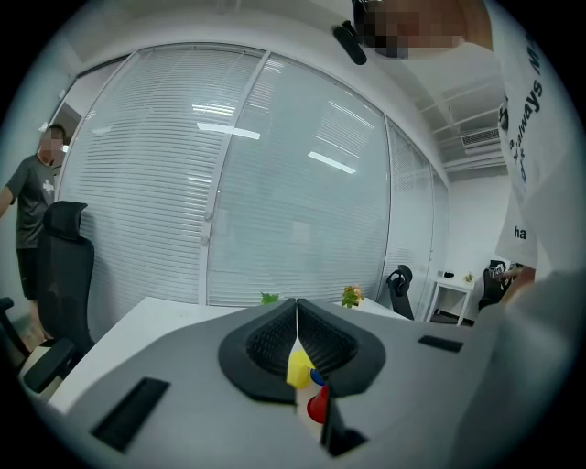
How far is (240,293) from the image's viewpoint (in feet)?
1.824

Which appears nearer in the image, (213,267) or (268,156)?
(213,267)

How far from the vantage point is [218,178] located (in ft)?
1.636

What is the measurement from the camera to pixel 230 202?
0.533m

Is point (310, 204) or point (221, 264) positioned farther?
point (310, 204)

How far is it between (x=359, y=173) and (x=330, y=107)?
0.477 meters

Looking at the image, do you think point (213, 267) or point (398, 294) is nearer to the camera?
point (213, 267)

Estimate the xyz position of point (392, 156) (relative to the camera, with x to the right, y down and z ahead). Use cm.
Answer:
(80.9, -61.7, 90.0)

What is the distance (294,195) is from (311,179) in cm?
12.7

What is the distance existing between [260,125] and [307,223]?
0.531 meters

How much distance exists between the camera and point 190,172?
1.530ft

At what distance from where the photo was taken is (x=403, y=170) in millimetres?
956

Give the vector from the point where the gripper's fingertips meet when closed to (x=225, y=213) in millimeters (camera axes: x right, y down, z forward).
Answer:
(-282, -126, 418)

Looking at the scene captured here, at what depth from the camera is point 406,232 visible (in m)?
0.962

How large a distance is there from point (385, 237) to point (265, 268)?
2.665 ft

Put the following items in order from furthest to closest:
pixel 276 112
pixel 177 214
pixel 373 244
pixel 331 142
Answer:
pixel 373 244 > pixel 331 142 > pixel 276 112 > pixel 177 214

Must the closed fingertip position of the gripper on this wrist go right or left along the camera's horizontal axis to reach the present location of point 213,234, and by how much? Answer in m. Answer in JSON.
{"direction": "left", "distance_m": 0.326}

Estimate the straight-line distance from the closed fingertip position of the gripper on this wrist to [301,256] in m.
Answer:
0.548

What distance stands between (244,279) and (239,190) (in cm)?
38.5

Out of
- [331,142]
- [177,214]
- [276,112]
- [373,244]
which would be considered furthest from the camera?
[373,244]

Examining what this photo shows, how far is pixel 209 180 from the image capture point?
49.2 centimetres

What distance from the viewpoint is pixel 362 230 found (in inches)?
30.63

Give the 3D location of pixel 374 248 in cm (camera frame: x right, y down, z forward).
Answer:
(52.7, 11.0, 82.1)

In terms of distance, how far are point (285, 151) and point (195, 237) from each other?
55.1cm

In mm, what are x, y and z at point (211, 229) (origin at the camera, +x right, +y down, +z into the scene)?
(-325, -9, 501)

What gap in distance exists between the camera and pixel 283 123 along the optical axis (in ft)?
1.956

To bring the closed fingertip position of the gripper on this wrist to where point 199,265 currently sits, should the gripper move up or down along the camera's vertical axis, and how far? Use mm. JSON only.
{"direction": "down", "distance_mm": 80}
